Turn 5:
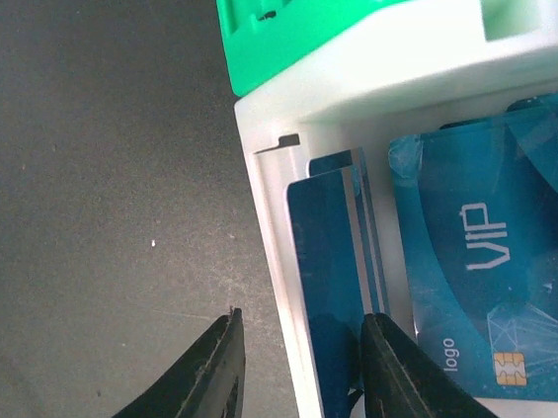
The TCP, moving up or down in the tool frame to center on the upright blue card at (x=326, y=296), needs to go 1.2 cm up.
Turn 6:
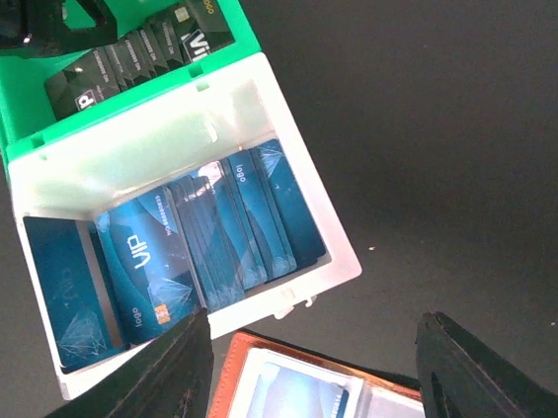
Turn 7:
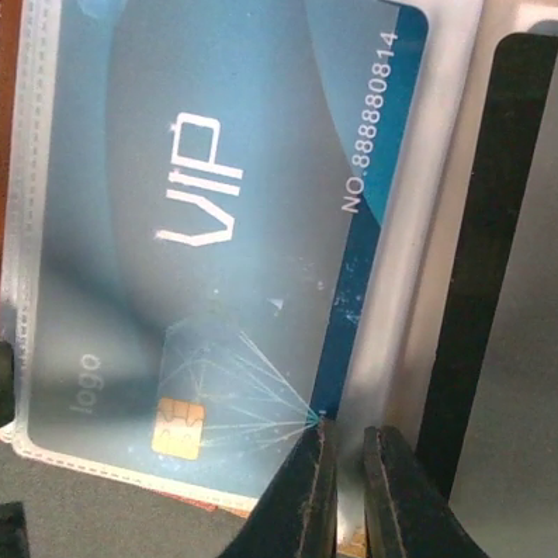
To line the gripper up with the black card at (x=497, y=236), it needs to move 2.1 cm to the right.
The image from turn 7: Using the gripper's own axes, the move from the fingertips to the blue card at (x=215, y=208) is 2.2 cm to the left, 4.2 cm up and 0.9 cm forward.
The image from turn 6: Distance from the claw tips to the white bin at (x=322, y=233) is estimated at 8.0 cm.
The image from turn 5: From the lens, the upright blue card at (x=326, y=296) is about 9.1 cm away.
